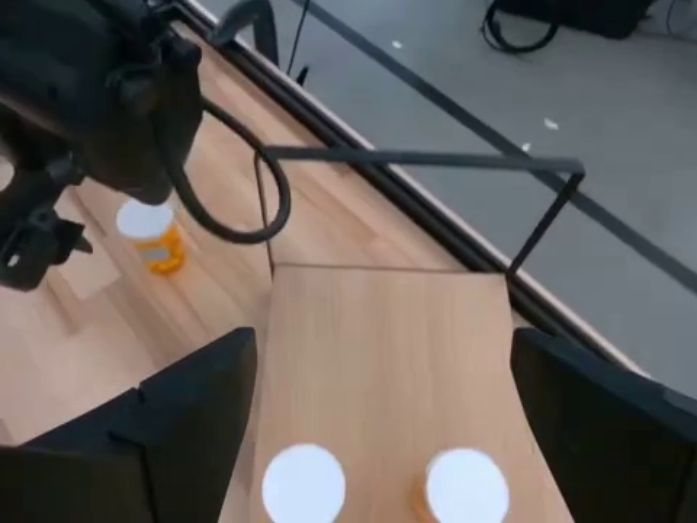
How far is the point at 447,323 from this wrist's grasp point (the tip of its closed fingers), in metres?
0.28

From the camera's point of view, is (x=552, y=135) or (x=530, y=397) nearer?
(x=530, y=397)

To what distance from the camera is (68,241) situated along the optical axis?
0.28 m

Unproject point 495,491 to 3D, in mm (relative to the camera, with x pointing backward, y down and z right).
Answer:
(-255, 126, 81)

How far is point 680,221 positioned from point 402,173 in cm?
159.7

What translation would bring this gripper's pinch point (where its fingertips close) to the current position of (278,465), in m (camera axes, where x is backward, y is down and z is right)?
(-0.136, 0.088, -0.046)

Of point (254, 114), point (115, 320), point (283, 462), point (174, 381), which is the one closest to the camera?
point (174, 381)

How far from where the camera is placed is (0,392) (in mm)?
373

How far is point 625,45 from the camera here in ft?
7.15

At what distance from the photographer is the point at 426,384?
351mm

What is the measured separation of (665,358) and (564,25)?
1.62 meters

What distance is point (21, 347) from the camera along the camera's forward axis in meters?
0.39

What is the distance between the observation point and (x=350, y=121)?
182.2 cm

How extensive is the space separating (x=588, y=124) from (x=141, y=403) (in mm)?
2154

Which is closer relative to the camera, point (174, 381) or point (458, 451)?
point (174, 381)

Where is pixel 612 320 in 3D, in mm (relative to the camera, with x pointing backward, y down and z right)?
(-1438, 181, 809)

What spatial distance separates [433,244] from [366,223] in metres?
0.07

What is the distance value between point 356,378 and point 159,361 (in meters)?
0.17

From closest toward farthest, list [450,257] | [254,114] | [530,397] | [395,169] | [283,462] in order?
[530,397]
[283,462]
[450,257]
[395,169]
[254,114]

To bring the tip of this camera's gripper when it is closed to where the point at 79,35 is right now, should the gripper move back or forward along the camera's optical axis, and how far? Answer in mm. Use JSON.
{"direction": "forward", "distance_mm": 51}

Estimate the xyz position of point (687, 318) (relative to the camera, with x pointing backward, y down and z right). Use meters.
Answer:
(-1.455, 0.178, 1.054)

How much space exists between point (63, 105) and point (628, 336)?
62.54 inches

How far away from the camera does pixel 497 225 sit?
5.242 ft

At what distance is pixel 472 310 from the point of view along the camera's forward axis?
38.6cm

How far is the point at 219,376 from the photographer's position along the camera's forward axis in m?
0.08

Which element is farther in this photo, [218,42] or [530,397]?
[218,42]

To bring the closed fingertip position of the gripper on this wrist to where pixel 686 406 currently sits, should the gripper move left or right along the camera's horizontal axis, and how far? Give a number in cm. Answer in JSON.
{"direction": "right", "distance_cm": 4.0}
